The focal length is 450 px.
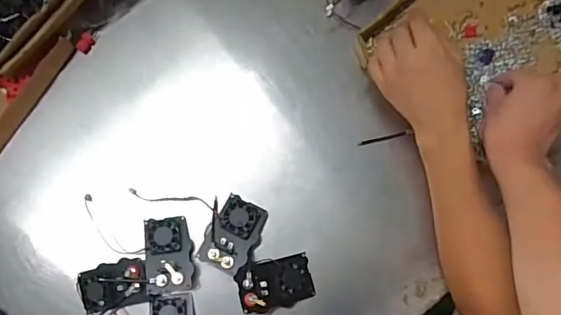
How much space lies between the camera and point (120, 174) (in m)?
0.554

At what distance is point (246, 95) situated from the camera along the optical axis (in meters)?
0.582

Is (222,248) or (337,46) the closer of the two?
(222,248)

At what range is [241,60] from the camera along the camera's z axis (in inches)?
23.19

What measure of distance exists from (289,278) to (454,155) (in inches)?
8.96

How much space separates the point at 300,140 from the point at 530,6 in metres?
0.323

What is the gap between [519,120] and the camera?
0.491 metres

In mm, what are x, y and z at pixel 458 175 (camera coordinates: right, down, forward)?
(189, 20, 511)

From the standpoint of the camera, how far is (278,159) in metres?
0.569

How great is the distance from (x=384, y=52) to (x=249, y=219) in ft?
0.798

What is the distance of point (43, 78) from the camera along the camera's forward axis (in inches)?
21.79

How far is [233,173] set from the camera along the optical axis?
22.25 inches

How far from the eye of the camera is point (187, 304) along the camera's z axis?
531 millimetres

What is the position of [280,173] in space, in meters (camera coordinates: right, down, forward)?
(-0.001, 0.020, 0.569)

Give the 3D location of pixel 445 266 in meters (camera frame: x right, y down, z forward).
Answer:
(0.185, 0.125, 0.529)

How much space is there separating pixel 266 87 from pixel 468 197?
26.6 centimetres

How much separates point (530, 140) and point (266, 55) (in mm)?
309

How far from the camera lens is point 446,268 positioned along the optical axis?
1.735 ft

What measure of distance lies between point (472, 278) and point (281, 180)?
9.37 inches

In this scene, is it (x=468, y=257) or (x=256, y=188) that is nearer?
(x=468, y=257)

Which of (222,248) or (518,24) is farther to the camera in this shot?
(518,24)
